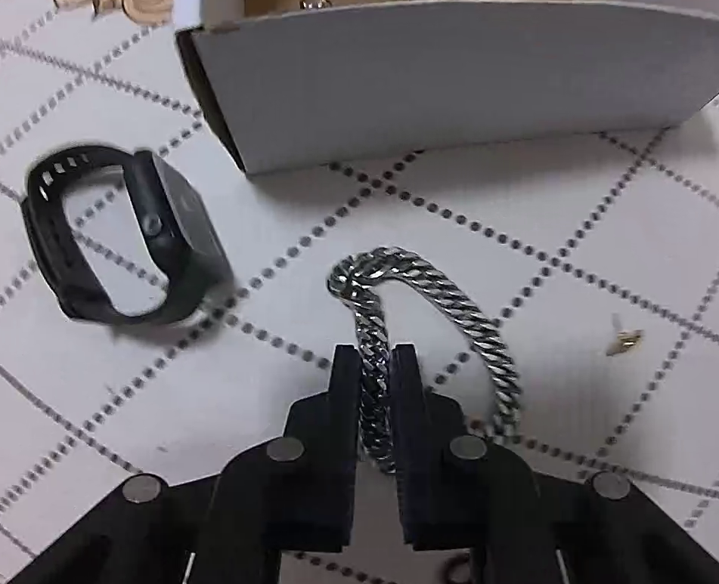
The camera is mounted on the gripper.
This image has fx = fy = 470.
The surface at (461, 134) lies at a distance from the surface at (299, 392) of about 9.4 centimeters.
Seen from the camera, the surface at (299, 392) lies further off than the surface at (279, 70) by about 4.1 centimeters.
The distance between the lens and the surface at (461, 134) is 13.9 centimeters.
